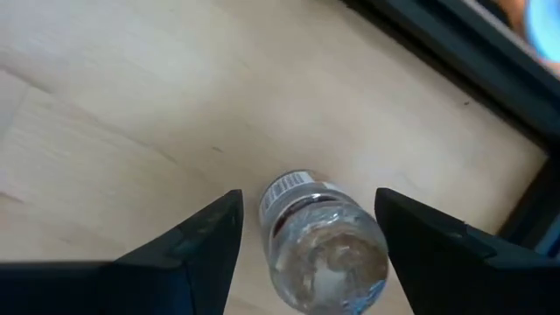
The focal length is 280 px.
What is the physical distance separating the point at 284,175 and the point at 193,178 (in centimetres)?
4.2

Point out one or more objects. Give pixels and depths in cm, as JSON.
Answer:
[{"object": "small round jar", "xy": [324, 249], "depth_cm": 8.5}, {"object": "black frame rail", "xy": [490, 60], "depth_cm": 13.0}]

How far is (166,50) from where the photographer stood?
122mm

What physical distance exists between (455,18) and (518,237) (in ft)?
0.399

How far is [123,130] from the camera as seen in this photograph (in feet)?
0.410

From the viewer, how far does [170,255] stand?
61mm

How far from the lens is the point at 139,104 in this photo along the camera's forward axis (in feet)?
0.407

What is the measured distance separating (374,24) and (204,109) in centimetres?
8.8

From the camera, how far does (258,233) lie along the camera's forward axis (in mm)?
141

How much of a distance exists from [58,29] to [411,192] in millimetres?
177

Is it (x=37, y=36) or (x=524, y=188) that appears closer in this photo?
(x=37, y=36)

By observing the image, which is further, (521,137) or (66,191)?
(521,137)

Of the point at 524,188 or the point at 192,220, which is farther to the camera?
the point at 524,188

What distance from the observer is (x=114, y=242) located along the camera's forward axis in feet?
0.432

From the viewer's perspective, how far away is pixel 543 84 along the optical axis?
13.3cm

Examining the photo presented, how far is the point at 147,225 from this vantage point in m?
0.133

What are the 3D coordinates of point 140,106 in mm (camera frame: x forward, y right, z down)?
(124, -61, -22)

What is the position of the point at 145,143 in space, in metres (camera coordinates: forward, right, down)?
(0.127, -0.060, -0.006)
